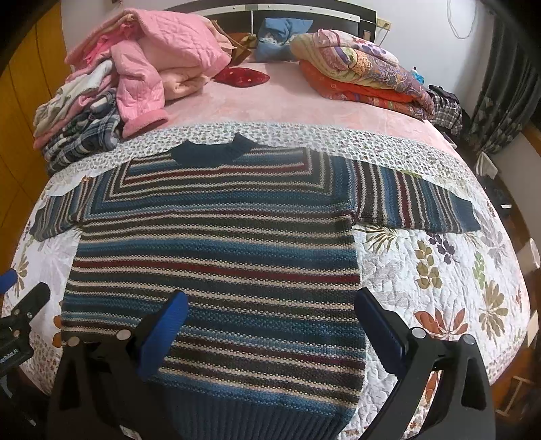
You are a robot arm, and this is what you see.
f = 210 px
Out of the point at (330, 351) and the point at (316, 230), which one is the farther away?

the point at (316, 230)

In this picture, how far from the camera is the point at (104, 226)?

about 0.309 meters

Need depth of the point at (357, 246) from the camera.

about 0.305 meters

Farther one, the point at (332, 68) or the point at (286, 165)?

the point at (332, 68)

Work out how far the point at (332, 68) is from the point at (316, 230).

about 0.599 meters

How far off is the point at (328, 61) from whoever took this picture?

about 0.512 meters

